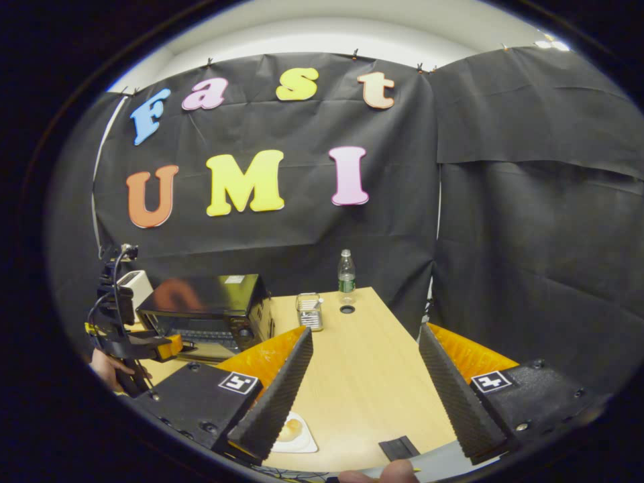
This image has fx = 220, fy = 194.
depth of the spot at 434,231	1013 mm
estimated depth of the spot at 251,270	980 mm
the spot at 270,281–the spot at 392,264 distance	618 mm
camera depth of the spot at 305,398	356 mm
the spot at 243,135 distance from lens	841 mm
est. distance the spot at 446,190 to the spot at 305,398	1109 mm
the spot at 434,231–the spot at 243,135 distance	1096 mm
